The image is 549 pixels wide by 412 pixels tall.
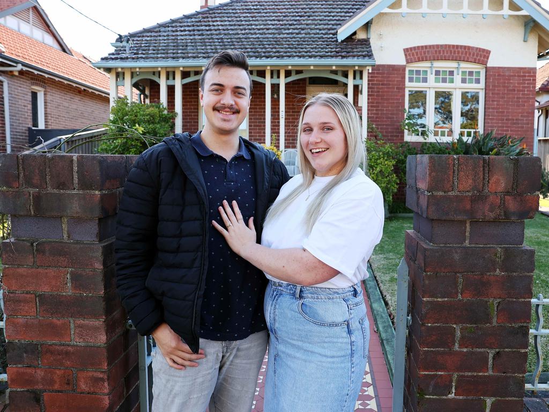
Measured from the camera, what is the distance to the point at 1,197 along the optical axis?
5.82 ft

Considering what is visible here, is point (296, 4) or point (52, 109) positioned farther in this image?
point (52, 109)

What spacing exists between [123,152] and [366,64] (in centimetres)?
585

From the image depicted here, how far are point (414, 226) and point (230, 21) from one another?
39.1 ft

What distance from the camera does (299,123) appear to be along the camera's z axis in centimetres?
193

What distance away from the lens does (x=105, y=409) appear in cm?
185

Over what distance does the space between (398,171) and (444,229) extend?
32.4 ft

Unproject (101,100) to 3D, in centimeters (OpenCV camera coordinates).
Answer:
(-734, -446, 1941)

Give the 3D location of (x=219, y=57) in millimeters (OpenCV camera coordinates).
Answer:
(-231, -622, 1925)

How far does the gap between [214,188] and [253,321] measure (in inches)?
22.8

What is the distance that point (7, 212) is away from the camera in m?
1.78

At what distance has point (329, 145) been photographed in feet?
5.94

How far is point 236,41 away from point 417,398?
36.7ft

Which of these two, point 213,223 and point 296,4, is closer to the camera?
point 213,223

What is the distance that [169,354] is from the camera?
1792 mm

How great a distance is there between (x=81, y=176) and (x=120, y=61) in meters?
10.5

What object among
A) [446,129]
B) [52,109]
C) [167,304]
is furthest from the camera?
[52,109]

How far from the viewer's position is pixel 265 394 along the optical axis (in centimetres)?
187

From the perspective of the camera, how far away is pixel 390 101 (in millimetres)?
11625

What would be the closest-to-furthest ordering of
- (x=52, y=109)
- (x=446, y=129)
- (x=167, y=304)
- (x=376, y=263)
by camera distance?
(x=167, y=304)
(x=376, y=263)
(x=446, y=129)
(x=52, y=109)

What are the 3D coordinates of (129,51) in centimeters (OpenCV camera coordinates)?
(-366, -389, 1155)

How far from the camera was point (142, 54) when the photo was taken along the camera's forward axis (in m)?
11.4
